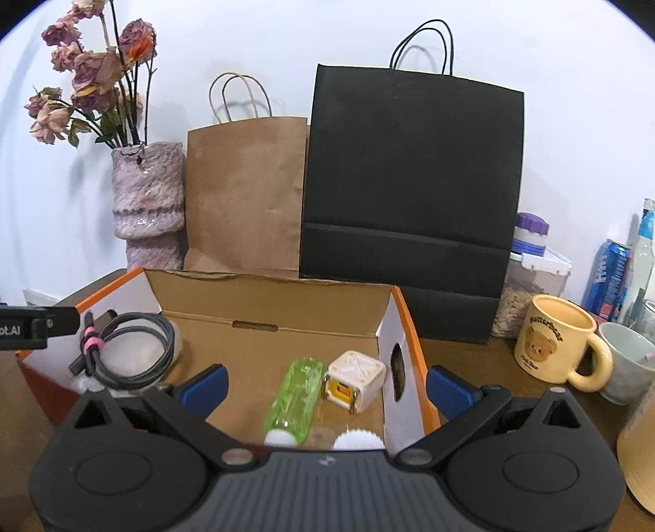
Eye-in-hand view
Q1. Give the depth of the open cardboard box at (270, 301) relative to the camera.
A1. 35.2 centimetres.

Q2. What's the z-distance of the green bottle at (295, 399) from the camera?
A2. 22.8 centimetres.

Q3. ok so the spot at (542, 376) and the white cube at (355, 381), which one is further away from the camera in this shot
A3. The spot at (542, 376).

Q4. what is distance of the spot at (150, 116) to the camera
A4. 42.5 centimetres.

